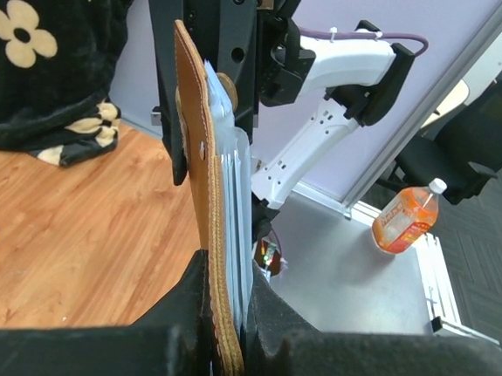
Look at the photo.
Q: Would a gripper starting at the right edge of the image have more or less risk of hitting the orange bottle near (x=407, y=218) than one at the left edge?
1. more
2. less
A: 1
Q: In standard image coordinates, is the x value of the orange bottle near (x=407, y=218) less than half the image width?
1. yes
2. no
A: 2
